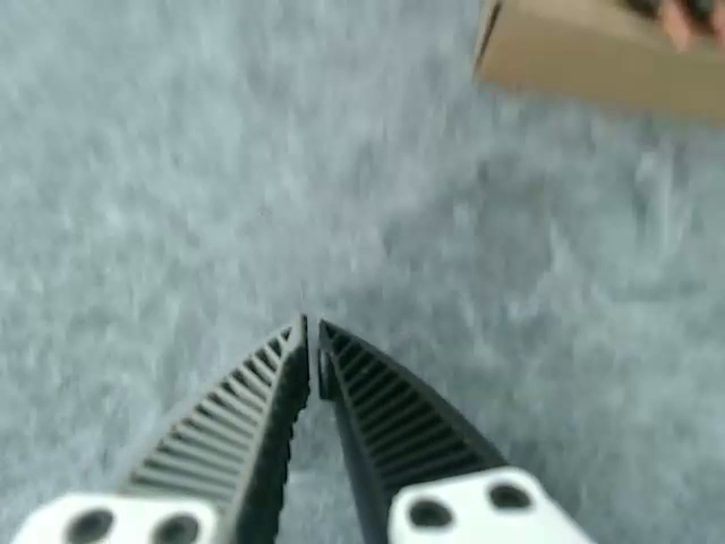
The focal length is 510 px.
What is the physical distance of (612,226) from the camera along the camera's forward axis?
0.559 feet

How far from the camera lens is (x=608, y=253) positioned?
0.17 metres

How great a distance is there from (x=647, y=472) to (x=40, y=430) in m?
0.18

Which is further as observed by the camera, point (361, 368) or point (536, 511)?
point (361, 368)

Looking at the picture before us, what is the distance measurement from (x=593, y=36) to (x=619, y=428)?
116 mm

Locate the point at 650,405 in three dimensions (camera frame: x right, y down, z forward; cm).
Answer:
(8.7, 4.0, 15.4)

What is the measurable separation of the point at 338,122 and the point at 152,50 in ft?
0.26

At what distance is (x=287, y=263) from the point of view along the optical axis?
0.17 metres

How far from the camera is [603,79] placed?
0.17 metres

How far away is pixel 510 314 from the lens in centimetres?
16.2

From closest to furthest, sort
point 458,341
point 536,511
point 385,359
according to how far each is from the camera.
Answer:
point 536,511, point 385,359, point 458,341

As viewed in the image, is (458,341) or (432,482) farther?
(458,341)

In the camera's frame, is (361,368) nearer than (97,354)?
Yes

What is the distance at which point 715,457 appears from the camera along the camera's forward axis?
149 millimetres

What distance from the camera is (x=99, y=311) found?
0.17 metres

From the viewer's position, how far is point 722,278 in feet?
0.54

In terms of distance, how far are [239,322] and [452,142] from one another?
3.76 inches

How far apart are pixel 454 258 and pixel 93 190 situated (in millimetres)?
126

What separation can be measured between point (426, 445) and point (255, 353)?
0.144 feet

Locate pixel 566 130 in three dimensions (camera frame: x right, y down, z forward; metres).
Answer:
(0.072, -0.050, 0.180)

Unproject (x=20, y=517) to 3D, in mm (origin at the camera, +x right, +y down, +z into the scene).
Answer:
(-99, 72, 149)

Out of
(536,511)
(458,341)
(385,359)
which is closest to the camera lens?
(536,511)

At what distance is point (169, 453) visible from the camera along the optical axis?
0.09 metres
